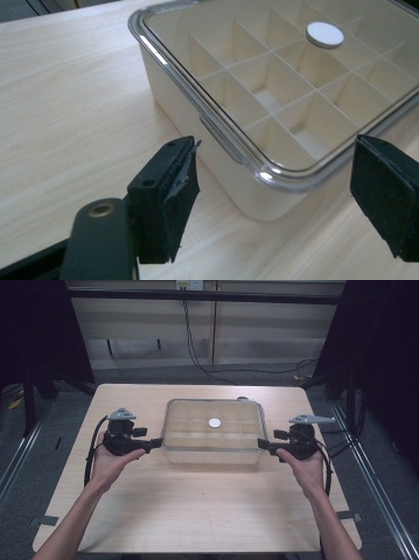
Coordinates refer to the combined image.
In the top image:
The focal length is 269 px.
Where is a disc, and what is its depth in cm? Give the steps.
Location: (324, 33)
Edges: (306, 26), (342, 44)
Apparent size = sqrt((342 - 306)^2 + (44 - 26)^2) = 40 px
Real size: about 3.7 cm
Distance = focal length * real size / apparent size = 269 * 3.7 / 40 = 24.9 cm
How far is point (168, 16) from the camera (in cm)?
24.2
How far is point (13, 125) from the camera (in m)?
0.231
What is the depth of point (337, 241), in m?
0.219
